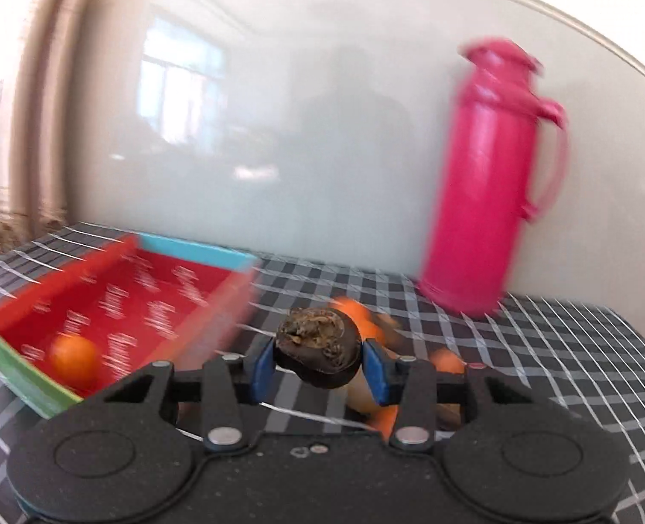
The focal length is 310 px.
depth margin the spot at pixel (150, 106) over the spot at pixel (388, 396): 0.406 m
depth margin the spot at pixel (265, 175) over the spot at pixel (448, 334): 0.170 m
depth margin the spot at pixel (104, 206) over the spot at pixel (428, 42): 0.180 m
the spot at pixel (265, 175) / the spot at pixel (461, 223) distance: 0.318 m
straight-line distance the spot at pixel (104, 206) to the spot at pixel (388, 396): 0.723 m
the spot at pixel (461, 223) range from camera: 0.383 m
